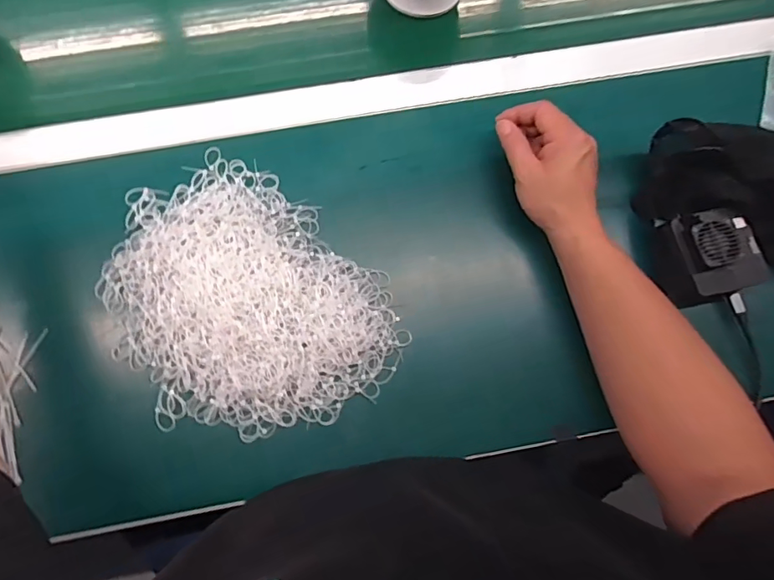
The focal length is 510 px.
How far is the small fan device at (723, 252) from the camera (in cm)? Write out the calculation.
Endpoints: (699, 212), (734, 293)
Physical size ≈ 8.1 cm
Size in pixels = √((734 - 699)² + (293 - 212)²) = 88 px
Depth = focal length × physical size / size in pixels = 510 × 8.1 / 88 = 46.9 cm
